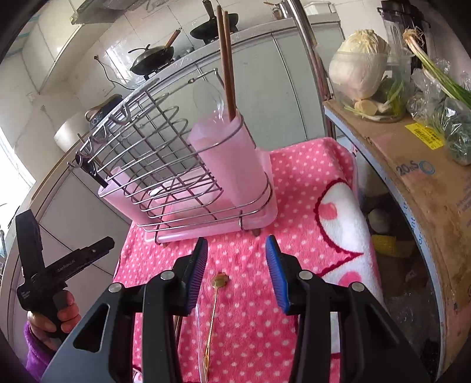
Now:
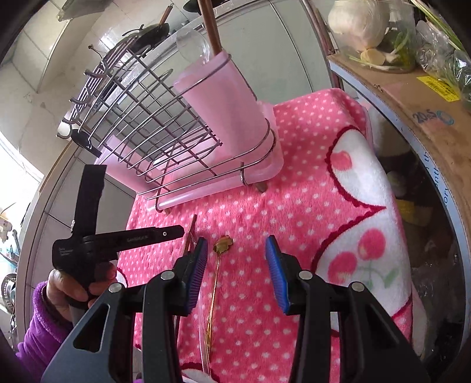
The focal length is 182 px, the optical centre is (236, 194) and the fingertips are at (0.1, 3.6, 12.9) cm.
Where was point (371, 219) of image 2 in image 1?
[350, 263]
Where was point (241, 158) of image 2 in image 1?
[241, 208]
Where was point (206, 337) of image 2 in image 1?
[204, 359]
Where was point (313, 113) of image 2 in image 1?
[306, 163]
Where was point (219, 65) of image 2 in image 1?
[234, 130]
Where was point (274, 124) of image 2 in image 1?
[270, 172]
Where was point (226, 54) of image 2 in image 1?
[240, 118]
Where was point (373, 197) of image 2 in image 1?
[353, 244]
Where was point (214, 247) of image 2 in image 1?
[212, 282]
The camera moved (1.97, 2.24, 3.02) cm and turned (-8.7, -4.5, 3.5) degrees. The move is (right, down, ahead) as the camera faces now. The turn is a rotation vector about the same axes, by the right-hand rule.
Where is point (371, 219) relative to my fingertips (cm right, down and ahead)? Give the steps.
Match in image 1: (350, 263)
Lens distortion: too large to triangulate
Depth by eye ≈ 14.0 cm
Right of the camera ≈ 13.2 cm
Down from the camera ≈ 2.5 cm
From the fingertips = (right, down, depth) − fingertips = (13.2, 2.5, 14.0) − (0.1, 3.6, 12.9) = (13.1, -1.1, 1.1) cm
Is that point where the fingertips would close? no
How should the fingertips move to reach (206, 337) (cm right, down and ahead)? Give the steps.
Match in image 1: (204, 359)
Lens distortion: large, but it has little effect on this depth
Without the rotation = (204, 359) rotated by (8.7, 4.5, -3.5) degrees = (229, 314)
Shift in x = 229 − 206 = 23 px
Pixels from centre = 229 − 236 = -7 px
Depth = (focal length × move right − pixels from centre × move ahead) ÷ shift = (182 × 1.97 − (-7) × 3.02) ÷ 23 = (358.54 − (-21.14)) ÷ 23 = 379.68 ÷ 23 = 16.5 cm
Right of the camera ≈ -3.5 cm
Down from the camera ≈ 17.1 cm
From the fingertips = (right, down, depth) − fingertips = (-3.5, 17.1, 16.5) − (0.1, 3.6, 12.9) = (-3.6, 13.5, 3.6) cm
Is that point where the fingertips would close? no
